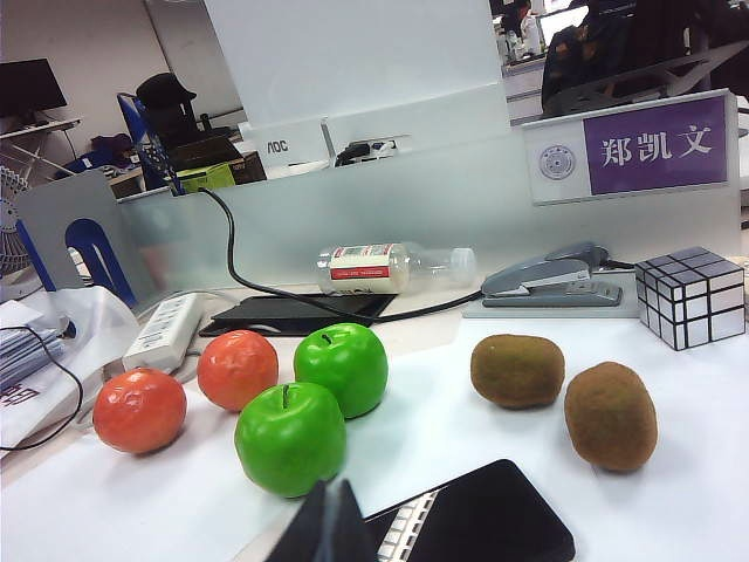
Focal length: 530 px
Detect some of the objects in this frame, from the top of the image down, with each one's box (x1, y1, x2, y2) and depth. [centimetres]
black computer monitor: [537, 5, 589, 47], 353.7 cm
clear plastic bottle: [507, 30, 522, 62], 361.0 cm
black computer monitor: [0, 59, 67, 124], 347.4 cm
purple name plate: [584, 97, 727, 196], 49.9 cm
gray stapler: [481, 242, 621, 307], 52.4 cm
clear plastic bottle: [317, 242, 477, 294], 64.6 cm
mirror puzzle cube: [635, 247, 745, 350], 40.8 cm
white plastic bag: [0, 287, 139, 447], 67.9 cm
white power strip: [122, 293, 202, 372], 62.0 cm
black tablet: [199, 294, 396, 337], 69.7 cm
green apple: [294, 323, 389, 418], 43.0 cm
red tomato: [197, 330, 279, 411], 48.5 cm
brown kiwi: [470, 335, 564, 409], 39.2 cm
brown kiwi: [564, 362, 658, 471], 31.3 cm
red tomato: [92, 368, 186, 453], 46.6 cm
green apple: [234, 383, 346, 498], 36.0 cm
black smartphone: [365, 460, 575, 562], 31.8 cm

